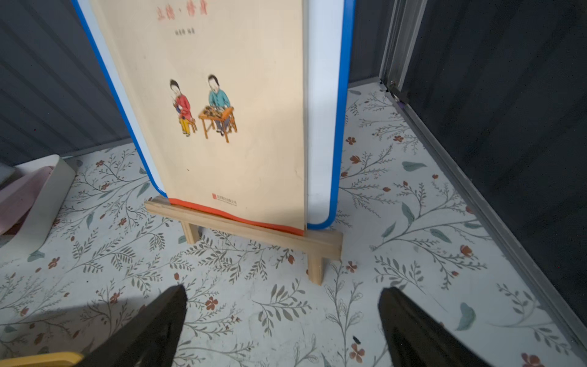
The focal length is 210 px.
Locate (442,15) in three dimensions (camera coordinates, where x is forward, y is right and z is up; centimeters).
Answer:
(32.4, 25.1, 24.3)

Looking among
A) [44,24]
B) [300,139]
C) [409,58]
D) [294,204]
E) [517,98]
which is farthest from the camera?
[409,58]

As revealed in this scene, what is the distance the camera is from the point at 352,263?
0.823 ft

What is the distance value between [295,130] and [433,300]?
0.227 meters

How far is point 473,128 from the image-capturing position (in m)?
0.307

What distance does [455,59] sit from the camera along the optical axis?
1.040ft

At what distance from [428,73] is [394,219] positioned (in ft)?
0.914

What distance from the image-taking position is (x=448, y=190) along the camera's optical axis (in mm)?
282

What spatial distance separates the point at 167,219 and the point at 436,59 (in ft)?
1.701

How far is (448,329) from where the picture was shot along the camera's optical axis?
20.4cm

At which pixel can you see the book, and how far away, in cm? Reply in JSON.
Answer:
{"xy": [222, 111], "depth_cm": 15.7}

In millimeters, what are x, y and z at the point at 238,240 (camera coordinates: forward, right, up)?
(292, -67, -81)

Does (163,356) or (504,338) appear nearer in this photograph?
(163,356)

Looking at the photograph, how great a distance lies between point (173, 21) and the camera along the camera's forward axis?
13.8cm

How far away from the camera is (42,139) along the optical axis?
0.456 m

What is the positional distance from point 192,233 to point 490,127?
1.411 feet

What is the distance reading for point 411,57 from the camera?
41.2 centimetres

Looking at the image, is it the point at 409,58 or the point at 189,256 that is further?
the point at 409,58
